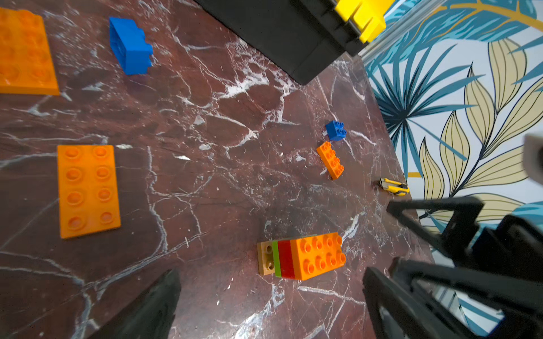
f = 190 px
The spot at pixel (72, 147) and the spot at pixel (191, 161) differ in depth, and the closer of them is the spot at pixel (72, 147).
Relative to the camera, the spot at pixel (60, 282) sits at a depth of 109 mm.
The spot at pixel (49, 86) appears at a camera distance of 113 mm.
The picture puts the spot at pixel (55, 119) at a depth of 118 mm.
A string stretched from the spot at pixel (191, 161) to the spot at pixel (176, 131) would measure 27 mm.
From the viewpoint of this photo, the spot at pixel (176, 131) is 161 mm away.
